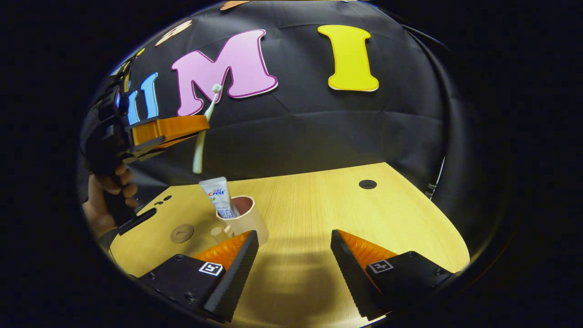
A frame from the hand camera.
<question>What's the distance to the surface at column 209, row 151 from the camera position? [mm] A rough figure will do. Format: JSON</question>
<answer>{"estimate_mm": 484}</answer>
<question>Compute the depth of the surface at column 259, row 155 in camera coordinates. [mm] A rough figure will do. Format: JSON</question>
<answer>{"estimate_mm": 497}</answer>
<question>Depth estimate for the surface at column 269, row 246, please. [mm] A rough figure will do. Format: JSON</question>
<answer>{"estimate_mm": 247}</answer>
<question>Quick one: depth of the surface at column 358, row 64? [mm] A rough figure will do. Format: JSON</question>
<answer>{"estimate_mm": 297}</answer>
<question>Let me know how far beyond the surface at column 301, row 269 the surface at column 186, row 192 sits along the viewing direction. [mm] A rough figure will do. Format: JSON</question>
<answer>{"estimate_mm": 365}</answer>
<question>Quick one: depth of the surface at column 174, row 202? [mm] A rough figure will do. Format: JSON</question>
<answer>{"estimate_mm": 468}</answer>
